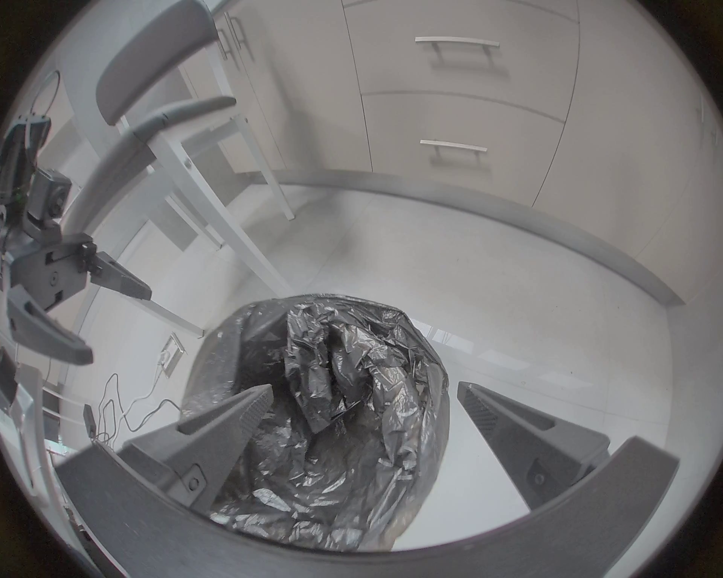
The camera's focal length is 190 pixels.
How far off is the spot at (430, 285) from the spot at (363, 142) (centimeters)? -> 42.7 centimeters
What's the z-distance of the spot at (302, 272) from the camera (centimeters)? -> 52.5 centimeters
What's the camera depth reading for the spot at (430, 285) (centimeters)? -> 44.0 centimeters
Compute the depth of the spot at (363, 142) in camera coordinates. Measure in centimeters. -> 46.2 centimeters
